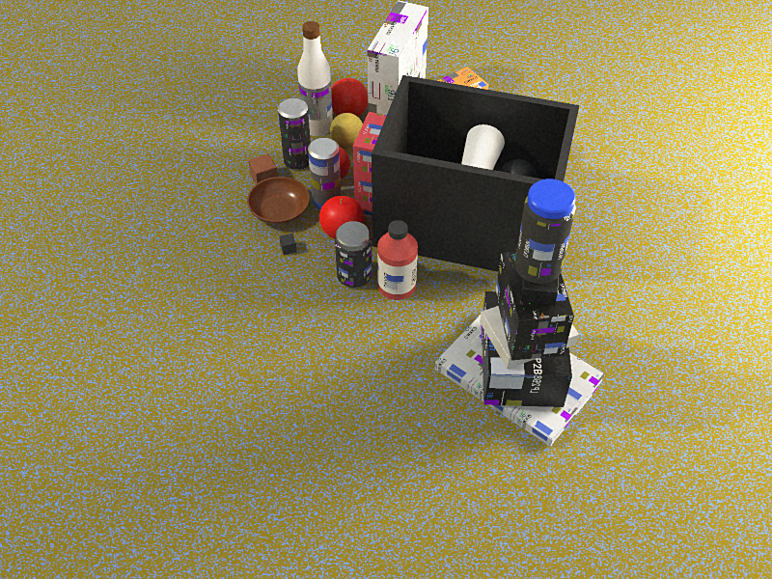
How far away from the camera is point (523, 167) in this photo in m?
1.612

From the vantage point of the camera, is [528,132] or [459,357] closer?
[459,357]

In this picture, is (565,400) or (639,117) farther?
(639,117)

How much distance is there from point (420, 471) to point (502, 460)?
0.402ft

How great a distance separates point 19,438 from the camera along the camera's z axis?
4.702 feet

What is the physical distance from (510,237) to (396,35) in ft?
1.466

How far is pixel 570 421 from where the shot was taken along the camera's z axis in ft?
4.771

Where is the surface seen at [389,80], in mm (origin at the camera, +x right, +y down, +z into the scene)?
(6, -379, 1738)

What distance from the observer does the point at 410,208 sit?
157.6 cm

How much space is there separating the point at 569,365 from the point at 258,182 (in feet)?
2.249

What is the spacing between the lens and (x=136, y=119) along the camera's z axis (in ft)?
6.166

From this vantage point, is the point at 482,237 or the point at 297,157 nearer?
the point at 482,237

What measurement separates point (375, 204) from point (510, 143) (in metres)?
0.268

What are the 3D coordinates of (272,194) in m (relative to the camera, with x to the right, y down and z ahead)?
(-0.206, -0.173, 1.743)

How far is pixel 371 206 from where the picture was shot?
1695 mm

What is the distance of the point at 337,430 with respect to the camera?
4.736 ft

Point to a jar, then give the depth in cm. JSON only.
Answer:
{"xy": [544, 231], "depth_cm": 120.3}

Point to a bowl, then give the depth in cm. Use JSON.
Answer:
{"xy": [278, 200], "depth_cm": 173.8}

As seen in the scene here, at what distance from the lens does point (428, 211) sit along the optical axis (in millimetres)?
1570
